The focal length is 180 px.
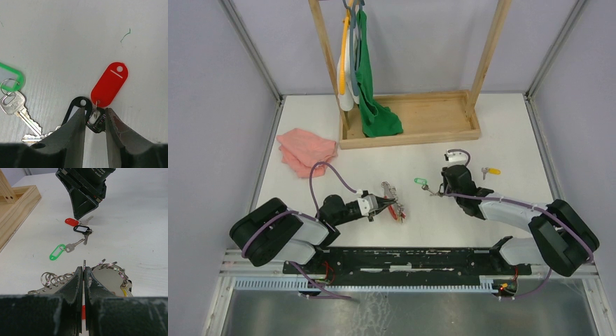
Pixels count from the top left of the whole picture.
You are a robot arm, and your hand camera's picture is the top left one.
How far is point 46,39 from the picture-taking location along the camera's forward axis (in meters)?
0.187

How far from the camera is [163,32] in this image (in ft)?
0.588

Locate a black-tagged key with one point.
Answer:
(73, 111)

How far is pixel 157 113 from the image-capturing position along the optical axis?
173 mm

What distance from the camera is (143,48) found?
0.588 ft

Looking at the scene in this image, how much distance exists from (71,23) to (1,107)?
10.9 cm

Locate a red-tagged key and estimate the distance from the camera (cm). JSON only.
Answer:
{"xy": [109, 84], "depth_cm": 17.8}

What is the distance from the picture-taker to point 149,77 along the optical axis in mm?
177

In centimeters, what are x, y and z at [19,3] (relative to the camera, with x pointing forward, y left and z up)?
(19.1, 6.5, 8.2)

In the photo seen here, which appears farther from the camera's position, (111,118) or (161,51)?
(161,51)

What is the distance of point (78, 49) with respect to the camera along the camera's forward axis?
184 millimetres

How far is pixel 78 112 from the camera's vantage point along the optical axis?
129mm

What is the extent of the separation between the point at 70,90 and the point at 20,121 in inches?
2.28

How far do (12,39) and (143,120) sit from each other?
6.06 inches

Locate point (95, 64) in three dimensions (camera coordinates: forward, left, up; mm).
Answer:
(181, -12, 19)

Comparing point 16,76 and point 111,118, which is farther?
point 16,76

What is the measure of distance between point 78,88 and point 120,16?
3.31 inches

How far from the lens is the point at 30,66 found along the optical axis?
7.30 inches
